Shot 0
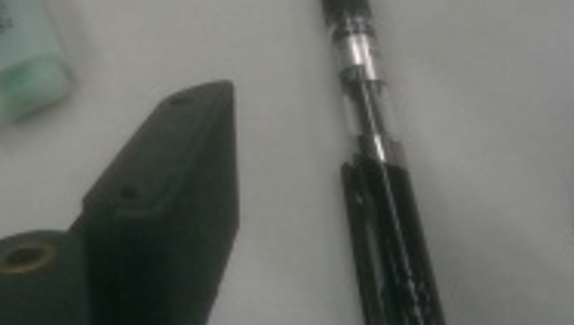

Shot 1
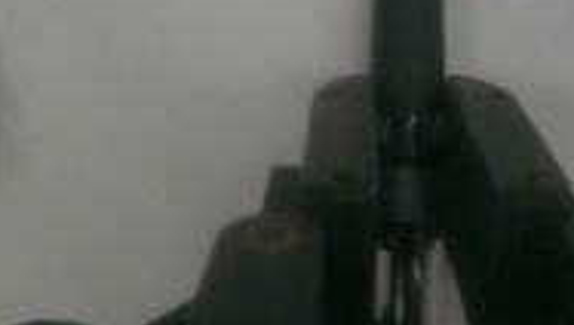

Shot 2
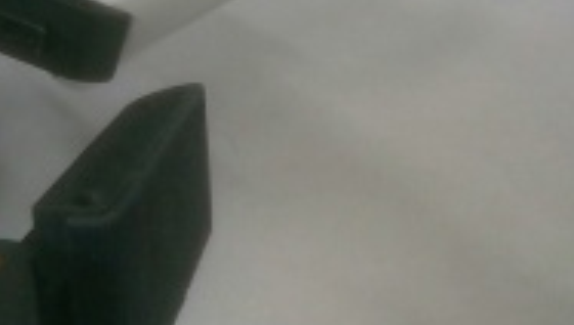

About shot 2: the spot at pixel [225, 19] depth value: 288 mm
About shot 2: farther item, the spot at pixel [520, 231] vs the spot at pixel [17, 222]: the spot at pixel [17, 222]
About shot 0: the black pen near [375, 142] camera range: 150 mm
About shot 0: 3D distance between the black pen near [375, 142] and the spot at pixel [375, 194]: 12 mm
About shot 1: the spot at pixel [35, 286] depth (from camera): 123 mm
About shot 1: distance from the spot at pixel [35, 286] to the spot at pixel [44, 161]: 22 mm
